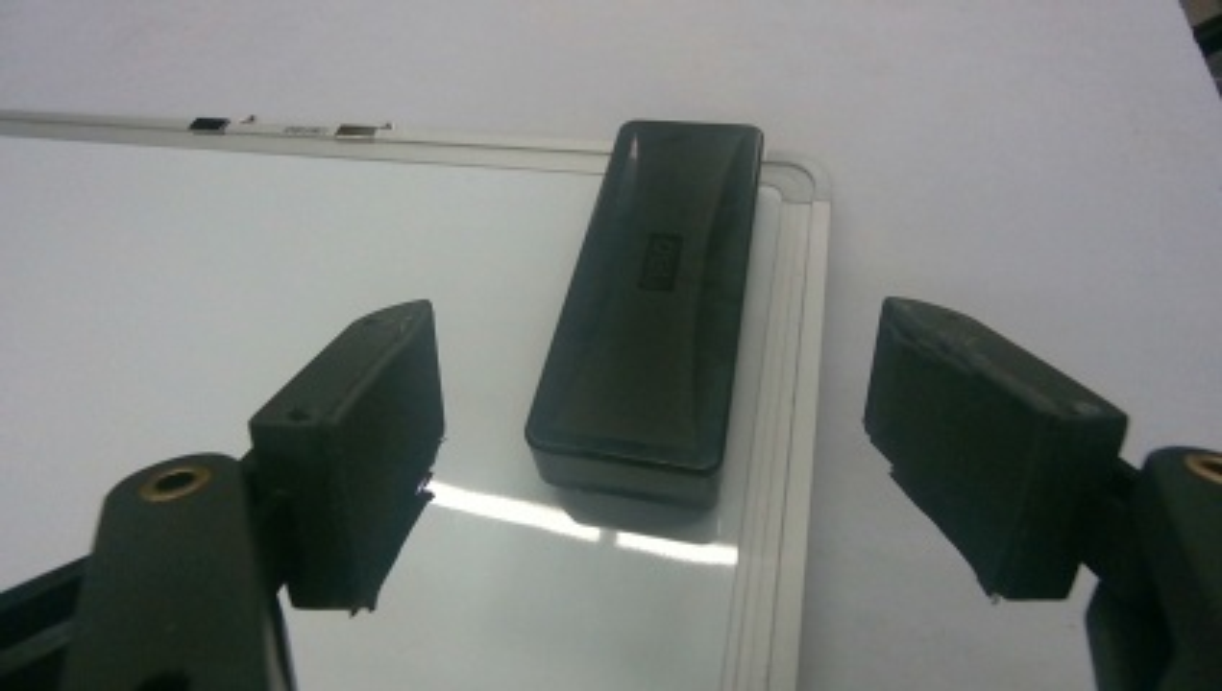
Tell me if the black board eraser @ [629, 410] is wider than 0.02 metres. yep
